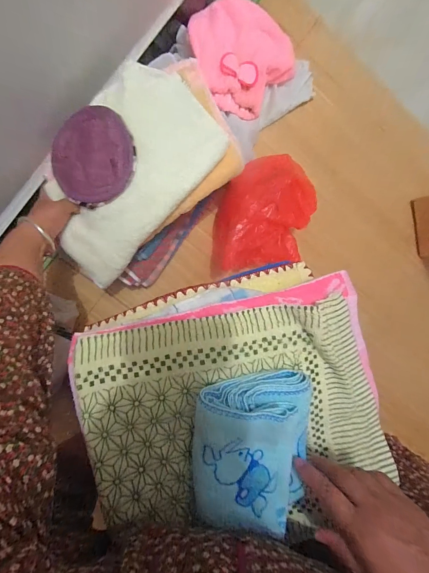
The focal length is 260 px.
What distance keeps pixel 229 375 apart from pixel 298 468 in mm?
131

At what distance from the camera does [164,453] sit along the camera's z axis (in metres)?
0.312

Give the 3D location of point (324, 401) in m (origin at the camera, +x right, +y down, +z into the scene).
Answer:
(0.141, 0.147, 0.339)

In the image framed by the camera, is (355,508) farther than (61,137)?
No

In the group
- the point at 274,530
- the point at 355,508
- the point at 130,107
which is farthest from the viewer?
the point at 130,107

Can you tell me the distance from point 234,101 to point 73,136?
0.342 m

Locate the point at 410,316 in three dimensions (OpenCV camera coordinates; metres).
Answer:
(0.535, 0.081, 0.723)

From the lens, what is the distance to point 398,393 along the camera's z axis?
2.421ft

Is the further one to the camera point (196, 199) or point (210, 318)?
point (196, 199)

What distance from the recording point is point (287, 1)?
0.598 meters

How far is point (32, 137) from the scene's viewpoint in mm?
536

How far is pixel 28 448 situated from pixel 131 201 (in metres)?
0.323

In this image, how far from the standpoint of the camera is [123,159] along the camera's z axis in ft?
1.258

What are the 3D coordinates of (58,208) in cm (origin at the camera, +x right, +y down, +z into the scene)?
(-24.4, -12.2, 41.3)

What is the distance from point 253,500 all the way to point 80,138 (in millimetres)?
524

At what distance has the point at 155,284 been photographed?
0.612 meters

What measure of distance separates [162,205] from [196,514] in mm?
404

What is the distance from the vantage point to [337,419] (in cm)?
34.6

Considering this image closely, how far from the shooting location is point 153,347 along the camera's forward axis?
0.976ft

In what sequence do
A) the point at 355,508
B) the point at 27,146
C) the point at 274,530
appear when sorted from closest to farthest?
the point at 355,508 → the point at 274,530 → the point at 27,146

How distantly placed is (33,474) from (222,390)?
0.591 ft

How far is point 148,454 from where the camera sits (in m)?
0.309
